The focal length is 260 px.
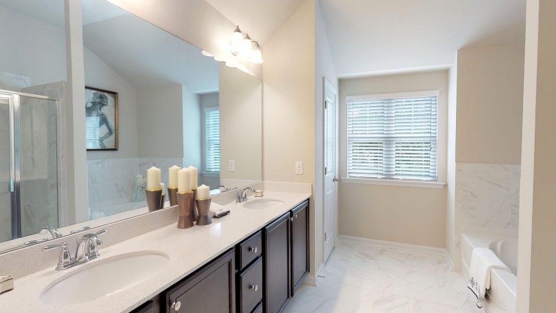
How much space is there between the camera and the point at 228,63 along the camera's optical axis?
2242 millimetres

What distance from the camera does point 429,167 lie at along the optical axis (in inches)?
126

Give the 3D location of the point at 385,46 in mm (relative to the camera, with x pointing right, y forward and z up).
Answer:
(1175, 2743, 1195)

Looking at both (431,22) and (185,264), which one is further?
(431,22)

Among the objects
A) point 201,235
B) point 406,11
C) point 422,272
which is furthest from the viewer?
point 422,272

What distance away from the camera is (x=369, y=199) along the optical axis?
3.48m

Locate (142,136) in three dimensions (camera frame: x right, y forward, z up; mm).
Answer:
(-791, 1558, 116)

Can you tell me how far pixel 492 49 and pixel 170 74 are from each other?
3026mm

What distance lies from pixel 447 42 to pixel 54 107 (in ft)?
10.4

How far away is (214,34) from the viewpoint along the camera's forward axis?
2107 mm

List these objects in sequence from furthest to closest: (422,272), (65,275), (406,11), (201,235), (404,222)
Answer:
(404,222), (422,272), (406,11), (201,235), (65,275)

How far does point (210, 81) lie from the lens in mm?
2103

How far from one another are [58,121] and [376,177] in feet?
10.7

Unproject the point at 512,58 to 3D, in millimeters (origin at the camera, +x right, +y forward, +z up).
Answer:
(2338, 2459, 980)

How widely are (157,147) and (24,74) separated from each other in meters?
0.68

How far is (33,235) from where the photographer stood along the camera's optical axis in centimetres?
109

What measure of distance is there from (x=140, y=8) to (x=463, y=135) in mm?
3044

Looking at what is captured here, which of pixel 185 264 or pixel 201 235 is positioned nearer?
pixel 185 264

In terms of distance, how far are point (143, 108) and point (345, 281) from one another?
2.36 m

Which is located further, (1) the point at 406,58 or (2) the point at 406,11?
(1) the point at 406,58

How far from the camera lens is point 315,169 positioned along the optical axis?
7.92 feet

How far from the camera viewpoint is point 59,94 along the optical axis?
118cm

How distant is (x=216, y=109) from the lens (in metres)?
2.16
